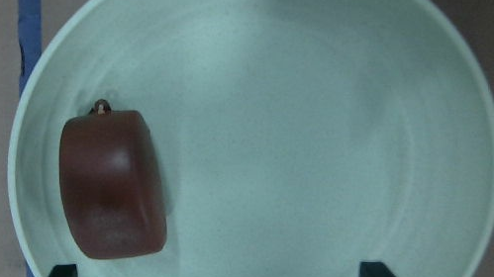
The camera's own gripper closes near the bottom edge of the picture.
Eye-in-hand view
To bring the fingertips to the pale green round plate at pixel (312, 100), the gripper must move 4.5cm right, 5.7cm up and 4.5cm forward.
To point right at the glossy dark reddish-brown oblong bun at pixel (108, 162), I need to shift 3.9cm left and 3.6cm up.
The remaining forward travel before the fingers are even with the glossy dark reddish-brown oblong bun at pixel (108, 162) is 1.6cm.
